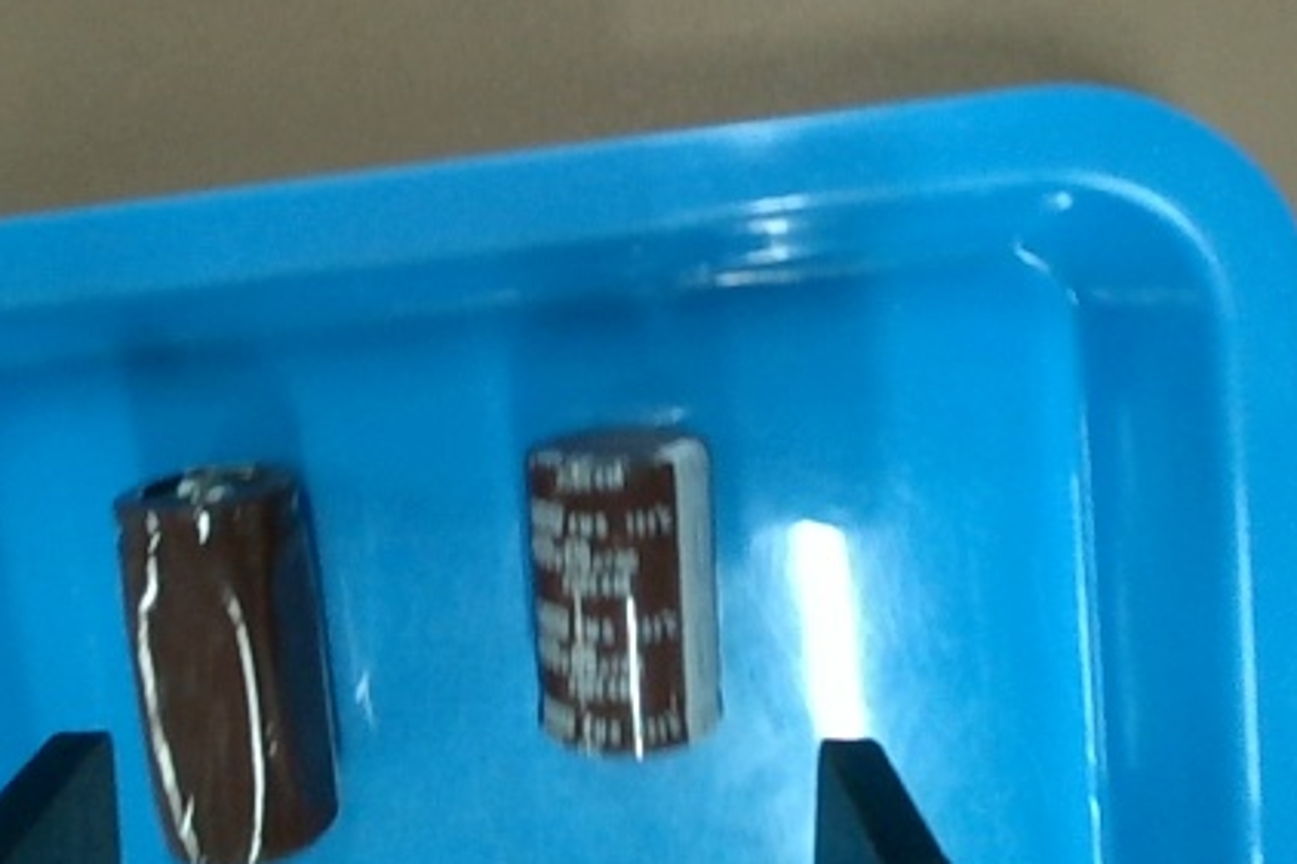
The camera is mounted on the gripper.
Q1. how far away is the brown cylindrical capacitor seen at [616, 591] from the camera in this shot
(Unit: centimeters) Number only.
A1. 18.1

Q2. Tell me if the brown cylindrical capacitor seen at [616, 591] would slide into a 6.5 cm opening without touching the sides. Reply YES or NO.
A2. YES

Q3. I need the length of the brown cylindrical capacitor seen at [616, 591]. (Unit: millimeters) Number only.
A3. 51

